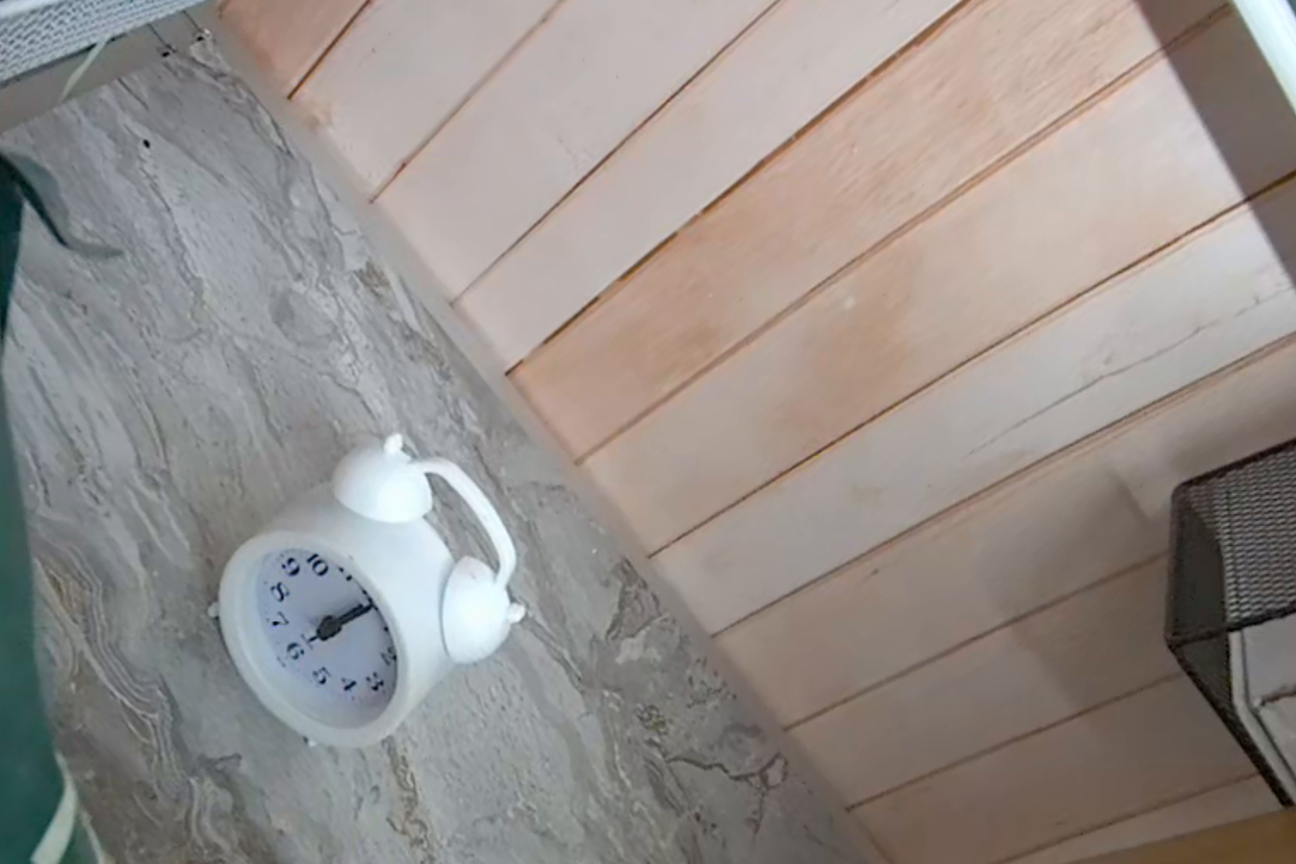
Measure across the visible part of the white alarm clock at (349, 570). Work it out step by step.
Physical span ≈ 7.7 cm
Endpoints: (294, 504), (441, 678)
Apparent span = √((441 − 294)² + (678 − 504)²) = 228 px
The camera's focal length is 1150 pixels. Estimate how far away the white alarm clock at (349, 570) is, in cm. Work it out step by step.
Distance from the camera = focal length × physical span ÷ apparent span = 1150 × 7.7 ÷ 228 = 38.8 cm
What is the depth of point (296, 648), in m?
0.44
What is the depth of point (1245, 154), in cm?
48.2
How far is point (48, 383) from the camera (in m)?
0.44
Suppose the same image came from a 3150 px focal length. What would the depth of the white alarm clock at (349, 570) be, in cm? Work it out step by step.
Distance from the camera = focal length × physical span ÷ apparent span = 3150 × 7.7 ÷ 228 = 106.4 cm
